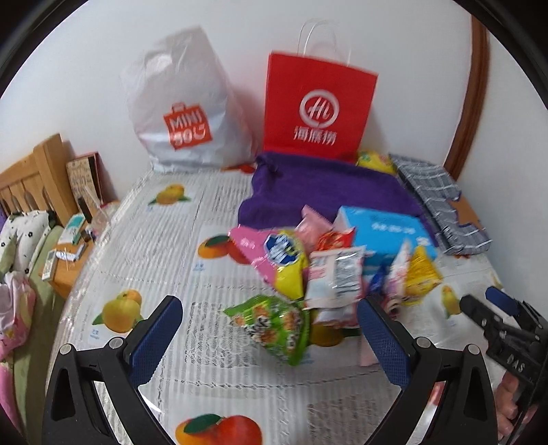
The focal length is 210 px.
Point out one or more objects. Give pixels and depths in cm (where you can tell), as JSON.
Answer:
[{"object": "wooden headboard", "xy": [29, 181]}, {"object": "white plastic bag", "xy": [187, 113], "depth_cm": 33.1}]

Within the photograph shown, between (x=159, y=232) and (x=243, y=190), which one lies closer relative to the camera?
(x=159, y=232)

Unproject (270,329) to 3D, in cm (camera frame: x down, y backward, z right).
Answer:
(8.4, -18.2, 0.0)

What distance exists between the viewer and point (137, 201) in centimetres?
34.8

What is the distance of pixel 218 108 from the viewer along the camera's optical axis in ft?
1.094

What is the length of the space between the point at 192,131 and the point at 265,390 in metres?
0.438

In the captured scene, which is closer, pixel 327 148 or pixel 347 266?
pixel 347 266

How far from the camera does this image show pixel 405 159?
19.63 inches

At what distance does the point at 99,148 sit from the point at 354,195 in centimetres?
79.1

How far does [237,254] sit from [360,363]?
0.209 metres

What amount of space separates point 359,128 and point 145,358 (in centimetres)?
51.5

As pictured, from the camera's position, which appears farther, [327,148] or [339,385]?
[327,148]

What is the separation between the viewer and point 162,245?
0.927 ft

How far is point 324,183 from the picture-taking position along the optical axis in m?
0.441

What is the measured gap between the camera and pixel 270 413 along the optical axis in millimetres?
148

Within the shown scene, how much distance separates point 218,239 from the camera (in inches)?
11.87

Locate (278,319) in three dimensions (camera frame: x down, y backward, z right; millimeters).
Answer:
(73, -179, 8)

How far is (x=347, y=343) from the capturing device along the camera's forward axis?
204 millimetres
